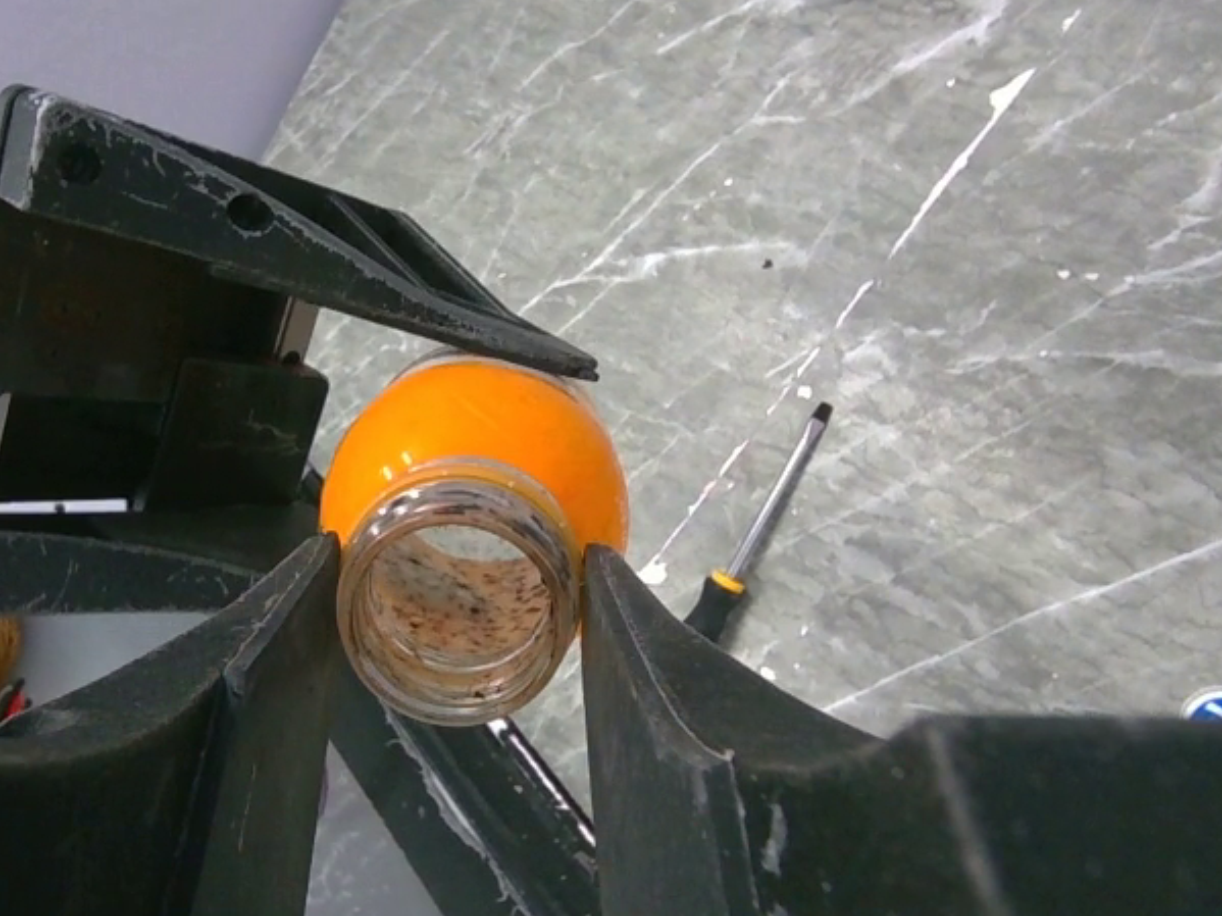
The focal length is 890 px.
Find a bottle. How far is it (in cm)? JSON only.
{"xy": [472, 496], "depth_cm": 14.2}
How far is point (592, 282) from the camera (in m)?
0.534
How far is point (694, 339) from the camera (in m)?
0.489
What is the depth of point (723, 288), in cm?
48.2
